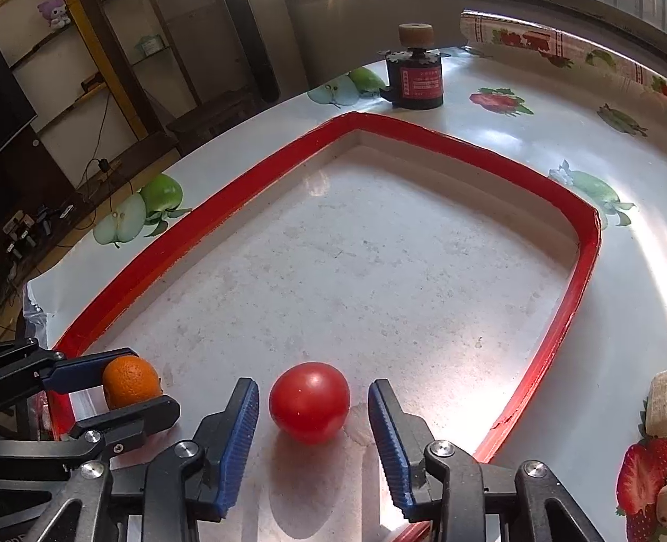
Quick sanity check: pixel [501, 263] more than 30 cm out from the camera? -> nope
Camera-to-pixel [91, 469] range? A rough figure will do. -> 5 cm
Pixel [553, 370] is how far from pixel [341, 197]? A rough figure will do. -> 17 cm
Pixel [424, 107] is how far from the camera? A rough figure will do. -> 30 cm
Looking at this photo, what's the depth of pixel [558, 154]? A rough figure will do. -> 23 cm
